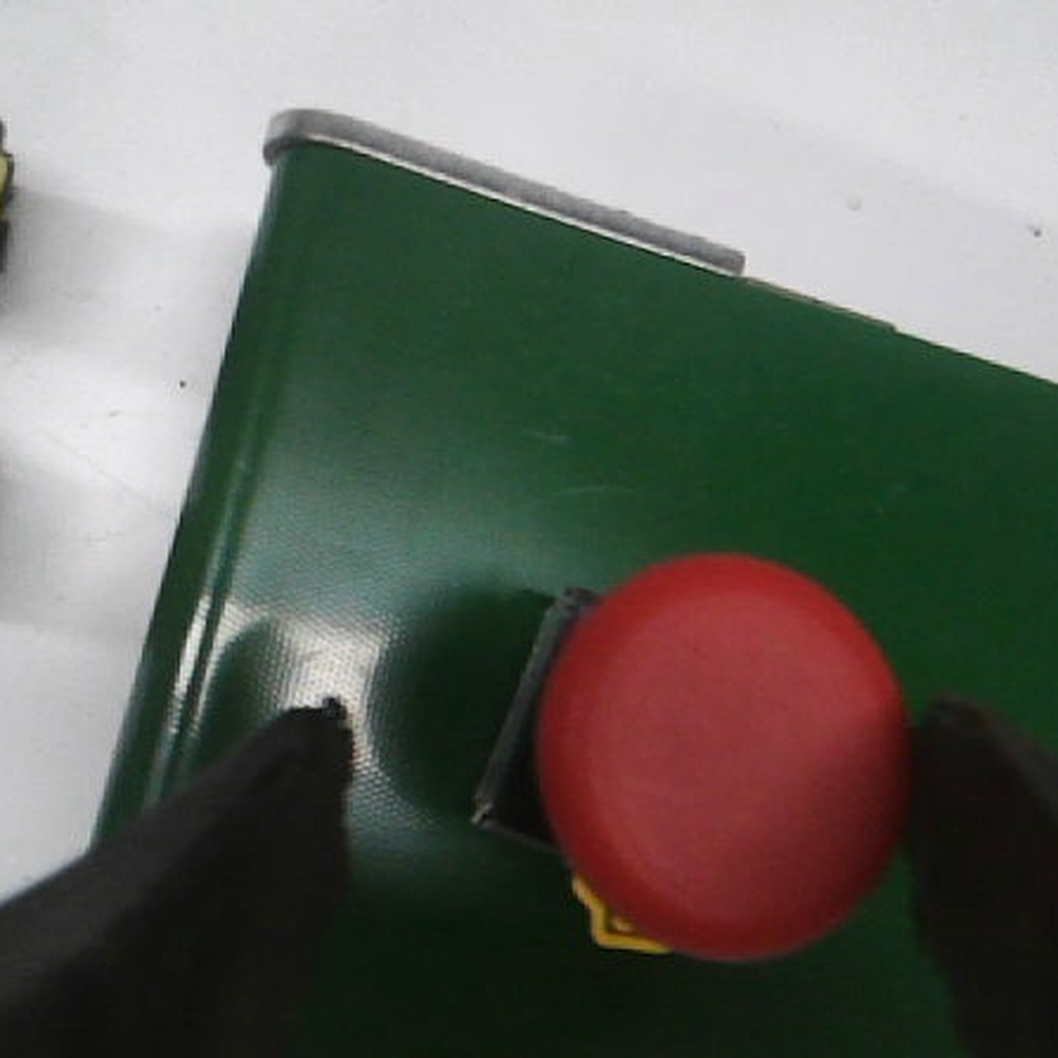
* **the red button at [723, 739] est. width:** 1.5 inches
